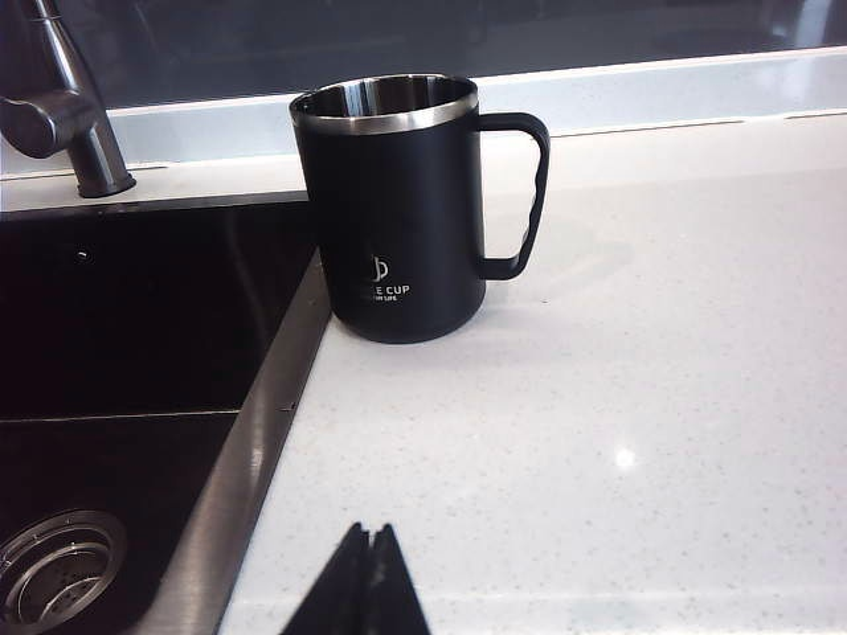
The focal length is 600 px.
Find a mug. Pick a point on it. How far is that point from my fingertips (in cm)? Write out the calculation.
Where the fingertips would meet: pixel (374, 549), depth ~ 9.6 cm
Mug: pixel (387, 144), depth ~ 24.0 cm
Forward = object depth - fingertip depth = 24.0 - 9.6 = 14.4 cm
Right of the fingertips ~ -0.9 cm
Down from the fingertips ~ -10.5 cm
Distance = sqrt(forward**2 + right**2 + down**2) = sqrt(14.4**2 + (-0.9)**2 + (-10.5)**2) = 17.8 cm
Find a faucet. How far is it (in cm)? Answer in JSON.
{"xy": [62, 118], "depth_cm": 47.1}
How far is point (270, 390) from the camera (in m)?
0.27
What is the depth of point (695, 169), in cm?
46.9
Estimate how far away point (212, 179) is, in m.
0.55
